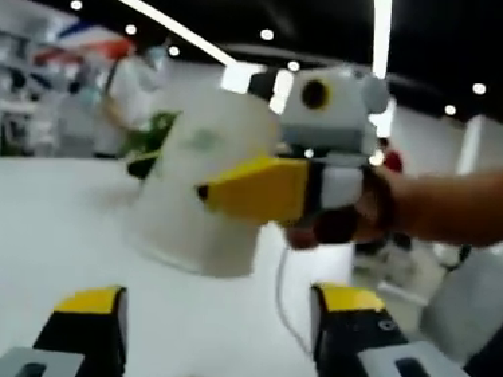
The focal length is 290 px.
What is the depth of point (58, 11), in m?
4.258
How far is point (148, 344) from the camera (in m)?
0.343
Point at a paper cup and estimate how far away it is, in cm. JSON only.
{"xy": [223, 130], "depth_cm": 12.9}
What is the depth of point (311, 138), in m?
0.211
